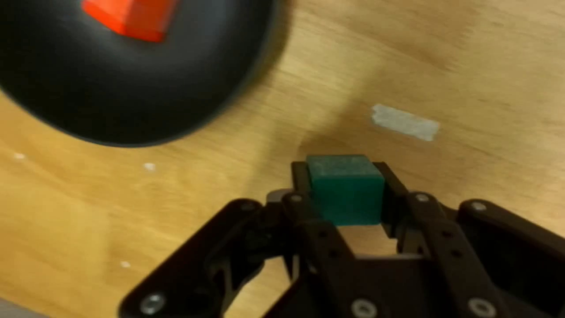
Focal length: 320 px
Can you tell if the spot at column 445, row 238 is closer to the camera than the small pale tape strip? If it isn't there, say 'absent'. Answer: yes
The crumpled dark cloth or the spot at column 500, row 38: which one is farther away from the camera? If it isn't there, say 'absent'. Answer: absent
